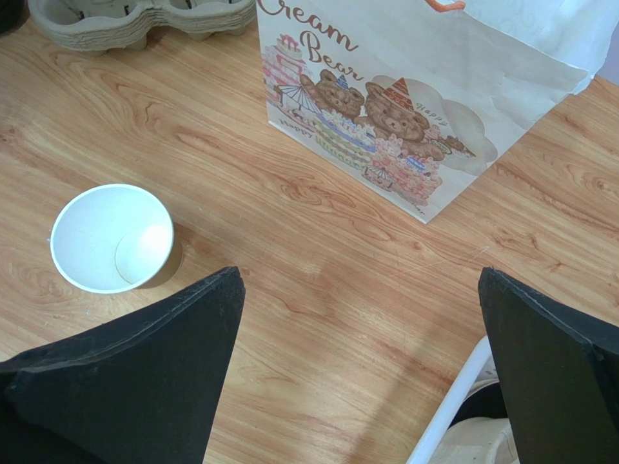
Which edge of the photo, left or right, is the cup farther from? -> right
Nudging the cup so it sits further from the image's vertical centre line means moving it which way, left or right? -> left
